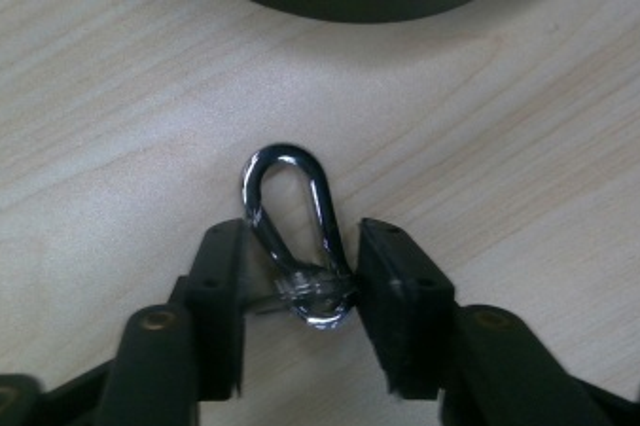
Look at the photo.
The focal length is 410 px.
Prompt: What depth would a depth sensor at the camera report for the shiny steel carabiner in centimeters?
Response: Around 9.6 centimetres

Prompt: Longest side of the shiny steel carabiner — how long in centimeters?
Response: Around 5.0 centimetres

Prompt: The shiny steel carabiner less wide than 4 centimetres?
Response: Yes

